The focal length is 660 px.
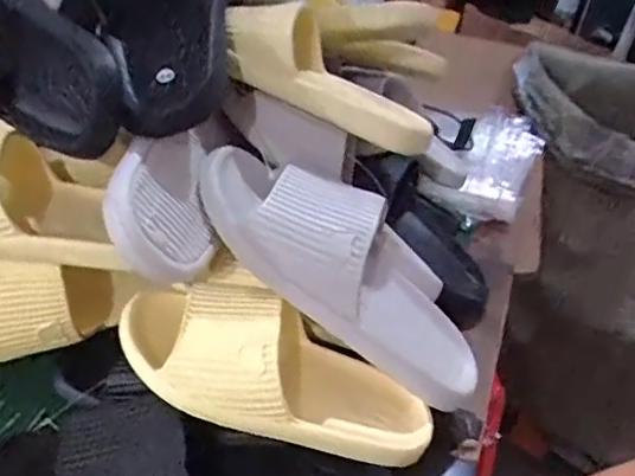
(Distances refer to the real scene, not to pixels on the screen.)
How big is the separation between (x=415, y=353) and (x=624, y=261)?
0.771 m

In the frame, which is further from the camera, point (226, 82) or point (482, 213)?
point (482, 213)

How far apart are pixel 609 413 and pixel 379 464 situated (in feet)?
2.758

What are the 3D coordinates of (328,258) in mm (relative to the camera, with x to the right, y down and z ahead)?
(8, 15, 480)

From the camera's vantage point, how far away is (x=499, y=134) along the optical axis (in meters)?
0.990

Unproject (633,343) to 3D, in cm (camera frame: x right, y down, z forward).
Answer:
(56.4, 18.9, 117.9)

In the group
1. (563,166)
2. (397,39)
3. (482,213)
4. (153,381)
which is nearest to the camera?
(153,381)

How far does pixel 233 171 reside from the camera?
525 millimetres

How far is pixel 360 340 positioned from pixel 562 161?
0.655m

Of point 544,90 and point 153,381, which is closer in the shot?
point 153,381

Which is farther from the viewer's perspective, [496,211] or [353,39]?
[496,211]

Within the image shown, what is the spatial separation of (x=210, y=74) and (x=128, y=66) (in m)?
0.060

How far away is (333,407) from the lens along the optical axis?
507 mm

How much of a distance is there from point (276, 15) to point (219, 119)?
94 millimetres

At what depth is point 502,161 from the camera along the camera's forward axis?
3.112 ft

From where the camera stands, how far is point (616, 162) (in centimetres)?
103.9

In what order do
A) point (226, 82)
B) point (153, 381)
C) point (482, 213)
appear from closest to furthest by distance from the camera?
point (153, 381)
point (226, 82)
point (482, 213)

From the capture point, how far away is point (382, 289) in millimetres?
542

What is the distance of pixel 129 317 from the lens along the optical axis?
1.590ft

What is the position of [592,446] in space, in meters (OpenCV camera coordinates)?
(0.510, 0.387, 1.223)

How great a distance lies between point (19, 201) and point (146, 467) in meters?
0.243

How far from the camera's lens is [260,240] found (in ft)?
1.570

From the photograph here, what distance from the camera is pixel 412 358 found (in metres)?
0.520
